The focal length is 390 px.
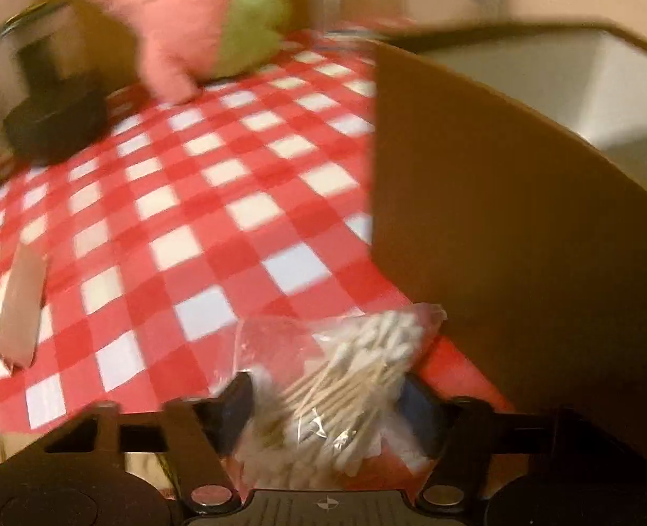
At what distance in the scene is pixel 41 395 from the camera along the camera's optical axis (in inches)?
6.87

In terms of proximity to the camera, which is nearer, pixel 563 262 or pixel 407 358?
pixel 563 262

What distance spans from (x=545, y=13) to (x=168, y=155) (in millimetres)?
441

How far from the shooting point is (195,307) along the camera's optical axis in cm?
20.6

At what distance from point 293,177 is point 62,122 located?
25.2 cm

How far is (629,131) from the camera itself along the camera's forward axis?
0.238 meters

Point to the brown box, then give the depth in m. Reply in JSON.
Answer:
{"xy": [513, 248], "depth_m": 0.114}

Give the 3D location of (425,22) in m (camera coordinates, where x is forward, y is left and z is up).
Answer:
(0.388, -0.116, 0.280)

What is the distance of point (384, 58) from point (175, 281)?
0.542ft

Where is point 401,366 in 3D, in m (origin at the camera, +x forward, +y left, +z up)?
(0.144, -0.029, -0.039)

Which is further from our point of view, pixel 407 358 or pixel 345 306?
pixel 345 306

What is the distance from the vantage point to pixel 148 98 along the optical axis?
1.318ft

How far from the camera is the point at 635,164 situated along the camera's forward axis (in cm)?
18.2

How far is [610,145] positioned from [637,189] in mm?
193

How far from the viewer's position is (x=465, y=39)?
153 mm

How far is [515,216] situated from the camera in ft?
0.353

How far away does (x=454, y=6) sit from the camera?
36.8 centimetres

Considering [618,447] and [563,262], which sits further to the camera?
[563,262]
